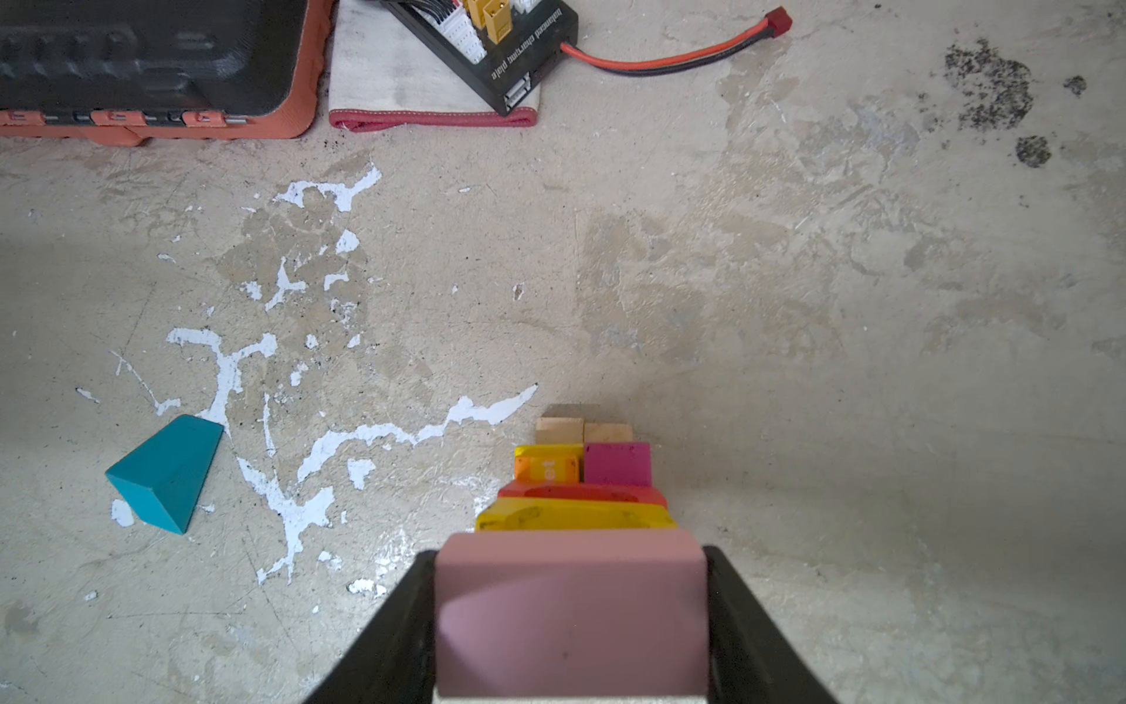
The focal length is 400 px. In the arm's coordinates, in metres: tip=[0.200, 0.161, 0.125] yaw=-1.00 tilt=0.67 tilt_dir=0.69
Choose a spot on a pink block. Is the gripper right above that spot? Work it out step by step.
Pink block: at (565, 622)
Where the gripper would land: (557, 576)
Gap right in the image: about 0.002 m
Gap up in the image: about -0.006 m
Image right, in the arm's axes = (cos(yaw), sin(yaw)) = (cos(-1.00), sin(-1.00)) = (0.540, -0.841)
Image up, in the arm's axes = (-sin(yaw), cos(yaw)) = (0.841, 0.540)
Move = gap right * image right + gap up * image up = 0.002 * (0.540, -0.841) + (-0.006) * (0.841, 0.540) = (-0.004, -0.005) m
Target = tip + move = (0.200, 0.161) + (-0.004, -0.005) = (0.196, 0.156) m
Length of the move = sqrt((-0.004)^2 + (-0.005)^2) = 0.006 m
Lined up (within 0.02 m)? 0.006 < 0.02, so yes
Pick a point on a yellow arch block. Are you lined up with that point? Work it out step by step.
Yellow arch block: at (514, 514)
Where the gripper would land: (557, 576)
Gap right in the image: about -0.016 m
Gap up in the image: about 0.008 m
Image right, in the arm's axes = (cos(yaw), sin(yaw)) = (cos(-1.00), sin(-1.00)) = (0.540, -0.841)
Image up, in the arm's axes = (-sin(yaw), cos(yaw)) = (0.841, 0.540)
Move = gap right * image right + gap up * image up = -0.016 * (0.540, -0.841) + 0.008 * (0.841, 0.540) = (-0.002, 0.018) m
Target = tip + move = (0.200, 0.161) + (-0.002, 0.018) = (0.198, 0.179) m
Length of the move = sqrt((-0.002)^2 + 0.018^2) = 0.018 m
Lined up (within 0.02 m)? 0.018 < 0.02, so yes
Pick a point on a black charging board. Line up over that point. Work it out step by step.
Black charging board: at (522, 60)
Where the gripper would land: (557, 576)
Gap right in the image: about -0.028 m
Gap up in the image: about 0.227 m
Image right, in the arm's axes = (cos(yaw), sin(yaw)) = (cos(-1.00), sin(-1.00)) = (0.540, -0.841)
Image up, in the arm's axes = (-sin(yaw), cos(yaw)) = (0.841, 0.540)
Move = gap right * image right + gap up * image up = -0.028 * (0.540, -0.841) + 0.227 * (0.841, 0.540) = (0.176, 0.146) m
Target = tip + move = (0.200, 0.161) + (0.176, 0.146) = (0.376, 0.307) m
Length of the move = sqrt(0.176^2 + 0.146^2) = 0.229 m
Already lined up (within 0.02 m)? 0.229 >= 0.02, so no
